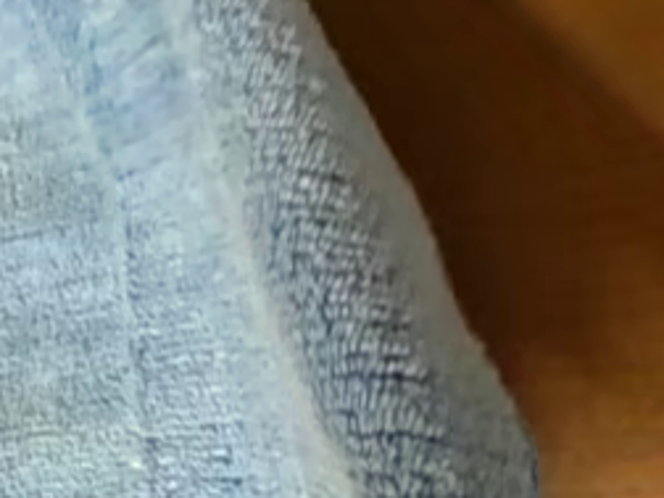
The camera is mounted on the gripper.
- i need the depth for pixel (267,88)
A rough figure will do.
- 17 centimeters
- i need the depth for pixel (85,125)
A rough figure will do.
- 22 centimeters
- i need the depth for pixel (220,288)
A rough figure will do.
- 20 centimeters
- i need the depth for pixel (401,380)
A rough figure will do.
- 12 centimeters
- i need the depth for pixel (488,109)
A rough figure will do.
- 19 centimeters
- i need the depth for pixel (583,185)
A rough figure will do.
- 18 centimeters
